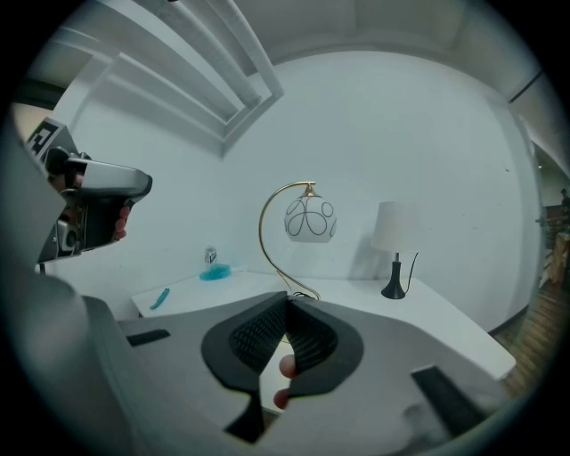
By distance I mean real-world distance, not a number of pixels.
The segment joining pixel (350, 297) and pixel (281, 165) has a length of 742 mm.
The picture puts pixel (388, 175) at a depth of 549 mm.
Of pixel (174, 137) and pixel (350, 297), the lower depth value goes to pixel (350, 297).
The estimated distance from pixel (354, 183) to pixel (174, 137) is 1028 mm.
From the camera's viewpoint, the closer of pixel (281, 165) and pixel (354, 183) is pixel (354, 183).
